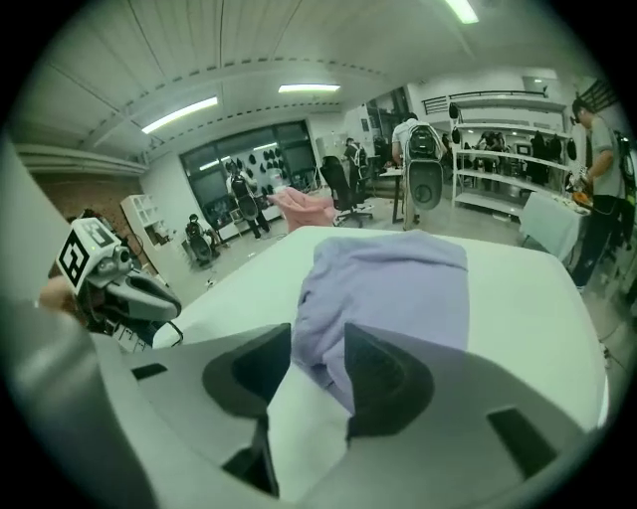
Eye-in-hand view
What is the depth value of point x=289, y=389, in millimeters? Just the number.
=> 134
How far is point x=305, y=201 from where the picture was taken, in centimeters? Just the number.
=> 211.3
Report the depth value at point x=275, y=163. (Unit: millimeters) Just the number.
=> 3740
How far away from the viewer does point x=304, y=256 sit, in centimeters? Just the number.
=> 38.9
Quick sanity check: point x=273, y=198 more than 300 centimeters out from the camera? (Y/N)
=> N
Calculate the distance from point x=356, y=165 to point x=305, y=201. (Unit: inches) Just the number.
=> 78.4
